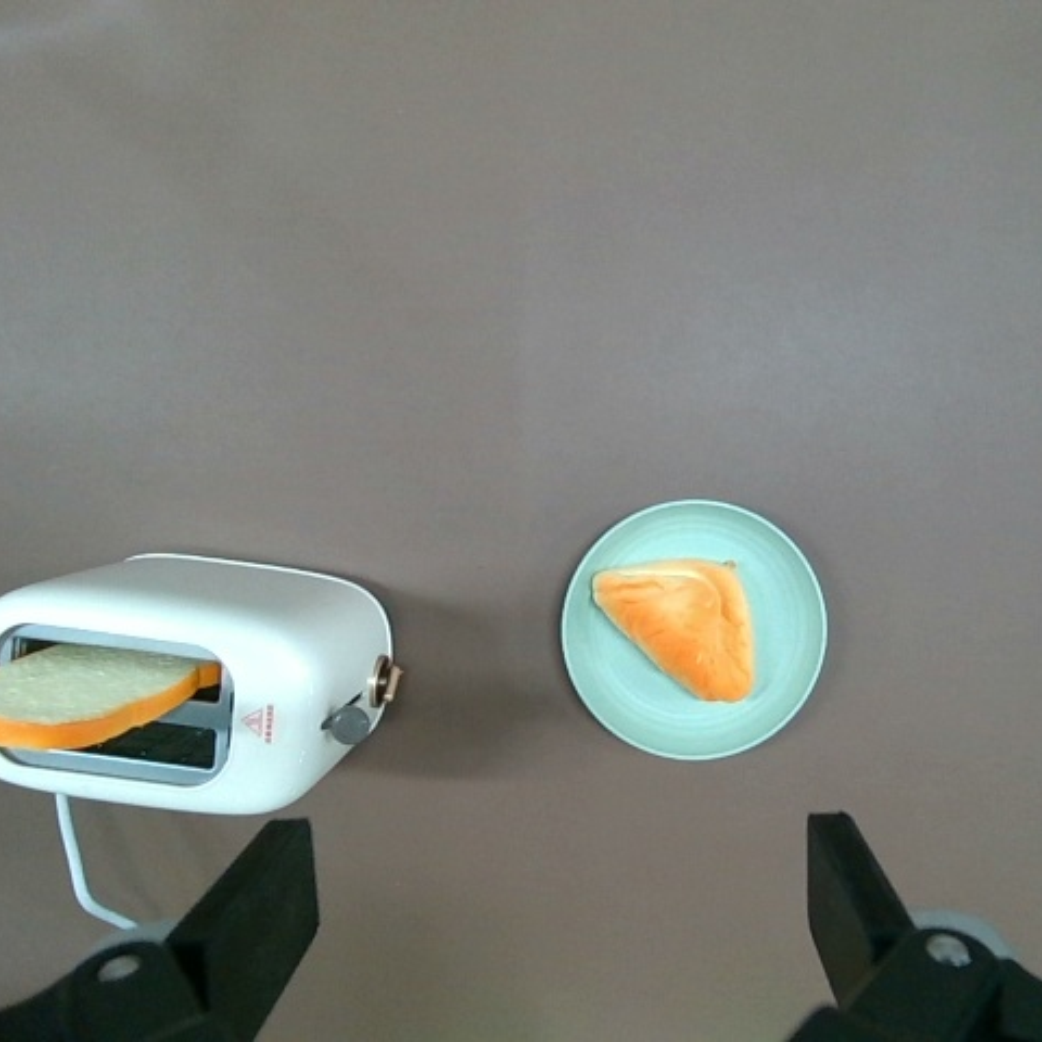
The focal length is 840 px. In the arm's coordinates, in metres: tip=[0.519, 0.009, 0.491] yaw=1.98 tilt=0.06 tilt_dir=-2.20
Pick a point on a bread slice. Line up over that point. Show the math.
Bread slice: pixel (70, 695)
Where the gripper would land: (631, 542)
Offset right in the picture ~ -0.314 m
Offset up in the picture ~ -0.061 m
Picture right, in the arm's axes = (cos(yaw), sin(yaw)) = (cos(1.98), sin(1.98)) = (-0.398, 0.917)
Picture up, in the arm's axes = (-sin(yaw), cos(yaw)) = (-0.917, -0.398)
Move = offset right * picture right + offset up * picture up = -0.314 * (-0.398, 0.917) + (-0.061) * (-0.917, -0.398) = (0.181, -0.264) m
Goal = tip + move = (0.519, 0.009) + (0.181, -0.264) = (0.700, -0.255) m
Distance to move = sqrt(0.181**2 + (-0.264)**2) = 0.320 m
Lined up already (within 0.02 m)? 0.320 >= 0.02, so no
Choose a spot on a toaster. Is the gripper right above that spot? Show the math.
Toaster: pixel (296, 639)
Where the gripper would land: (631, 542)
Offset right in the picture ~ -0.206 m
Offset up in the picture ~ -0.043 m
Picture right, in the arm's axes = (cos(yaw), sin(yaw)) = (cos(1.98), sin(1.98)) = (-0.398, 0.917)
Picture up, in the arm's axes = (-sin(yaw), cos(yaw)) = (-0.917, -0.398)
Move = offset right * picture right + offset up * picture up = -0.206 * (-0.398, 0.917) + (-0.043) * (-0.917, -0.398) = (0.121, -0.172) m
Goal = tip + move = (0.519, 0.009) + (0.121, -0.172) = (0.640, -0.163) m
Distance to move = sqrt(0.121**2 + (-0.172)**2) = 0.210 m
Lined up (within 0.02 m)? 0.210 >= 0.02, so no
